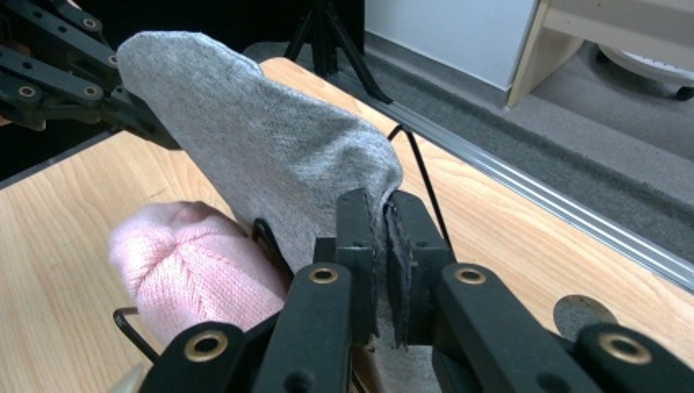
### Is the point at (416,63) more than 0.7 m from where the picture was taken? (Y/N)
Y

### Is the point at (488,90) more than 0.56 m from where the picture was taken? (Y/N)
Y

### Is the point at (555,138) more than 0.64 m from where the picture was taken? (Y/N)
Y

